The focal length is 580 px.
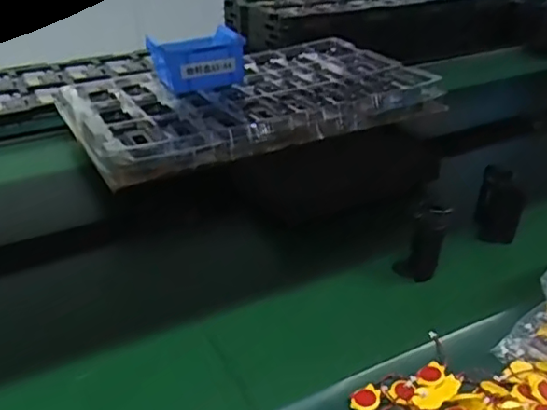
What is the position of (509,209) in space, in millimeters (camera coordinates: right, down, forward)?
(251, 4, 619)

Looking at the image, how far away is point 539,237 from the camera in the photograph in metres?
0.591

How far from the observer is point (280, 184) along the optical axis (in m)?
0.664

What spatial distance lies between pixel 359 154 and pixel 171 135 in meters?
0.251

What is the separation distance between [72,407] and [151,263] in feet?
1.141

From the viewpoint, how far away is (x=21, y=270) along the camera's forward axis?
2.795 feet

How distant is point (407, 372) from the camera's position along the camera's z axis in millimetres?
446

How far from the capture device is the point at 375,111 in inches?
31.78

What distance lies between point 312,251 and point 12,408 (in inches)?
13.59

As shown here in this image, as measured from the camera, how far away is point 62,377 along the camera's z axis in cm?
45.2

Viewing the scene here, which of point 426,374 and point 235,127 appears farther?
point 235,127

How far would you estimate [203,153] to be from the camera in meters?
0.699

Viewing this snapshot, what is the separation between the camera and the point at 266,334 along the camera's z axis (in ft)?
1.632

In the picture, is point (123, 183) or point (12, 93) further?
point (12, 93)

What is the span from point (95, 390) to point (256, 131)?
0.382 meters

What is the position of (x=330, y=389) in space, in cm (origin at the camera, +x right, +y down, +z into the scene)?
(4.2, 13.6, 42.7)

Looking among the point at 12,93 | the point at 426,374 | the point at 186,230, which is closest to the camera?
the point at 426,374

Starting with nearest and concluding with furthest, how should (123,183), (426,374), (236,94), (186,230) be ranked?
(426,374) → (123,183) → (186,230) → (236,94)

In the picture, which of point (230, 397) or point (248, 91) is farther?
point (248, 91)

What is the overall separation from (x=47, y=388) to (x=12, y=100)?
0.675 m

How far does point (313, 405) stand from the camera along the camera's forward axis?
41.6 cm

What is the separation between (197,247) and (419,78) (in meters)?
0.420

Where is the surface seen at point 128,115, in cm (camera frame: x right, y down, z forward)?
(-19.8, -12.3, 79.3)
